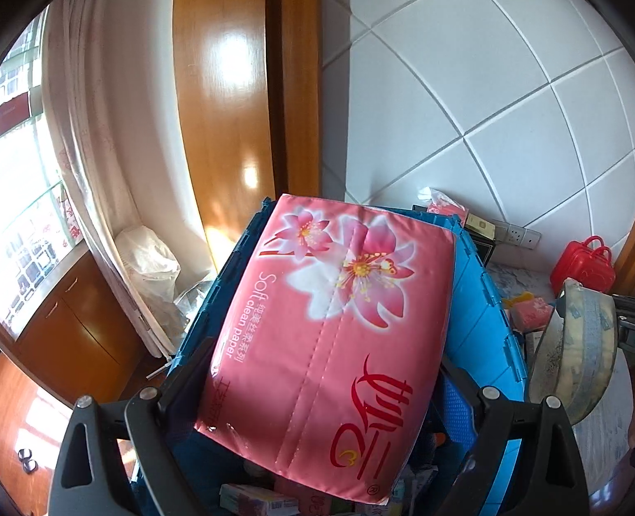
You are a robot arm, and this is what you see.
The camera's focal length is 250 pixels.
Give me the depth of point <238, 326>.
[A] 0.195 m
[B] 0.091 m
B
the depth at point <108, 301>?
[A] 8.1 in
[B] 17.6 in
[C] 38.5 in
C
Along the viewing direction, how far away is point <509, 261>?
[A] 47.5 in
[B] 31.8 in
B
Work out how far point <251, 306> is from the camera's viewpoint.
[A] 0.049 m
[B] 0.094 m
B
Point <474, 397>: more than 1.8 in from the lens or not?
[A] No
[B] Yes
B
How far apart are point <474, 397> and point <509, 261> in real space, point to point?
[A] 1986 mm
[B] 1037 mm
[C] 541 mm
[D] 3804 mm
B
